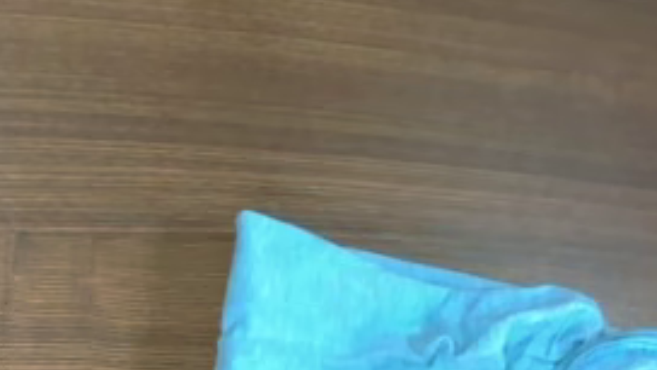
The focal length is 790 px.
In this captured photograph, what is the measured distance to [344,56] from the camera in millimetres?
440

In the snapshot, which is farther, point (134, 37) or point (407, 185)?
point (407, 185)

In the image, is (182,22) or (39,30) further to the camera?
(182,22)

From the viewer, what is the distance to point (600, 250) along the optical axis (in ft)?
1.544

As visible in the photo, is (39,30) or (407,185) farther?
(407,185)

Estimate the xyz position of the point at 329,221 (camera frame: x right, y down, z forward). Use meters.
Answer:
(-0.001, 0.019, 0.410)

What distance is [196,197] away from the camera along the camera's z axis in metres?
0.385

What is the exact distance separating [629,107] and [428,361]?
0.716 feet

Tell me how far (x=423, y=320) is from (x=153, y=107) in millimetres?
168

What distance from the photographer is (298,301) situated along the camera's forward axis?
36.5cm

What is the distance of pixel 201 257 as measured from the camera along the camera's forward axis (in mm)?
379

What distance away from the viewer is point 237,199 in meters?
0.394

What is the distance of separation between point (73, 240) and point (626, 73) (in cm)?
34.6

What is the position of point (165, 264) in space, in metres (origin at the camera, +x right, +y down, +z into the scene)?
(-0.079, 0.038, 0.370)

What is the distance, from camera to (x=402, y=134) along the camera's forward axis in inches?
17.36

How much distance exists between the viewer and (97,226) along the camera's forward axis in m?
0.362

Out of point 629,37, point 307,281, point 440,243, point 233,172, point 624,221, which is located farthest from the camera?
point 629,37

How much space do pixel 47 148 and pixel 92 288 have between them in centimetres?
7.2

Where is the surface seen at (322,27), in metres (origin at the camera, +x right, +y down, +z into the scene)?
(-0.005, -0.086, 0.439)

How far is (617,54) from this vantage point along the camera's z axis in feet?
1.685

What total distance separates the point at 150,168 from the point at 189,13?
0.291 ft

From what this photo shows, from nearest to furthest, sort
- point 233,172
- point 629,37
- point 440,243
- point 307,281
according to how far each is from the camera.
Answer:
point 307,281
point 233,172
point 440,243
point 629,37

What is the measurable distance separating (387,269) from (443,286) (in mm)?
31
